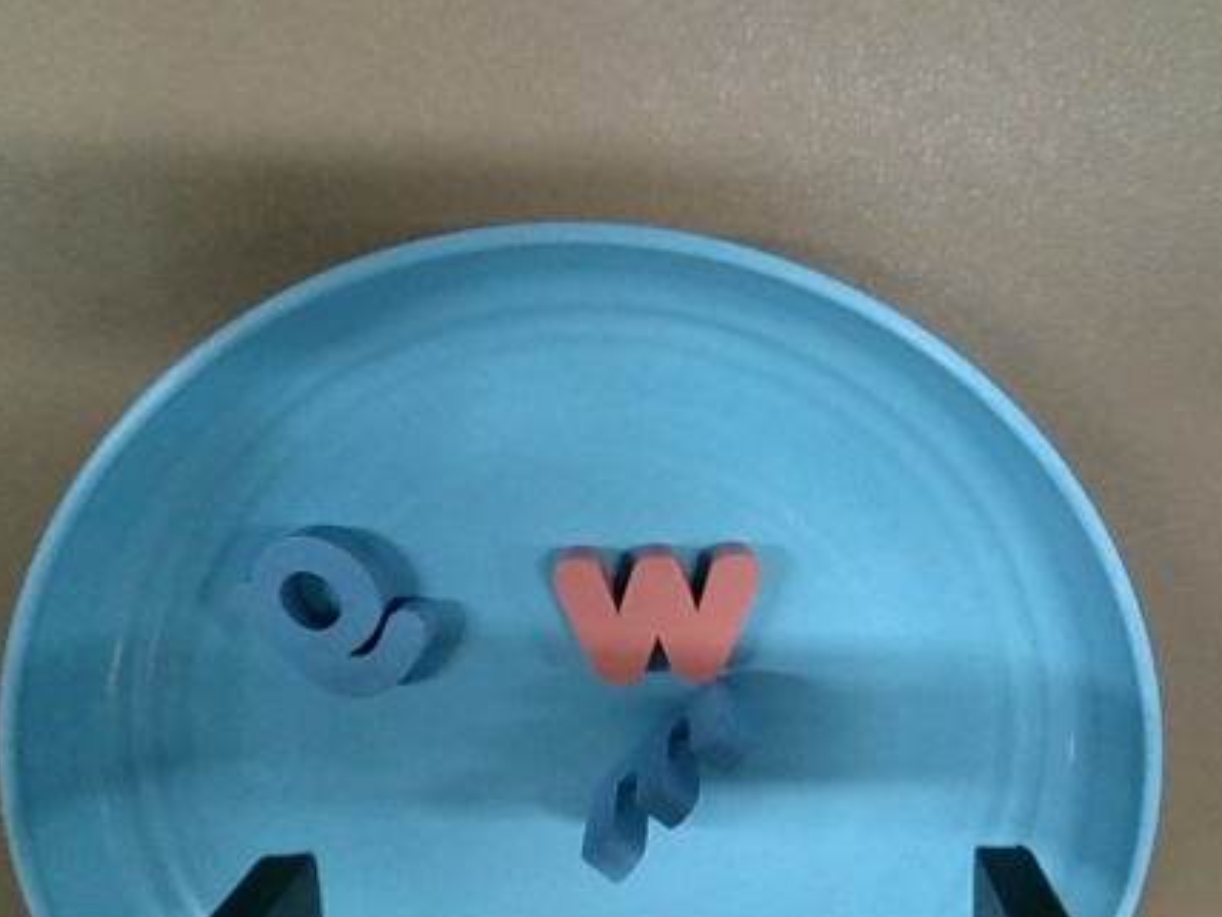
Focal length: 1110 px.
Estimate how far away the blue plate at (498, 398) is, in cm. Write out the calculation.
Actual size ≈ 18.8 cm
Edge pixels: (4, 682), (1152, 682)
Apparent size = 1152 - 4 = 1148 px
Distance from the camera = focal length × actual size / apparent size = 1110 × 18.8 / 1148 = 18.2 cm
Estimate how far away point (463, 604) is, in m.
0.201
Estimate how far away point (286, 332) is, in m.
0.170
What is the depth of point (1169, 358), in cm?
19.7
